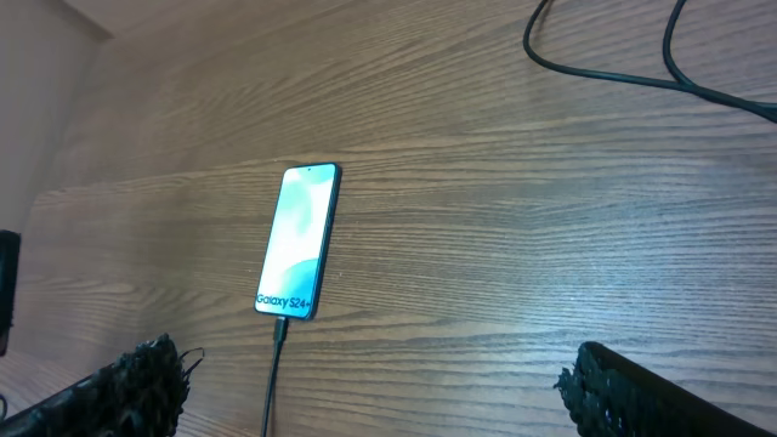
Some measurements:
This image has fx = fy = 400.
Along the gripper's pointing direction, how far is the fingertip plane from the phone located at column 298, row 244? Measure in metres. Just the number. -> 0.276
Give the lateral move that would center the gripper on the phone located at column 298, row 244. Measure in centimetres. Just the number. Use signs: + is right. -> -8.9
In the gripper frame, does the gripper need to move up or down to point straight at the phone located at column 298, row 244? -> down
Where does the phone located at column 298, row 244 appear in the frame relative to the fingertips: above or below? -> above
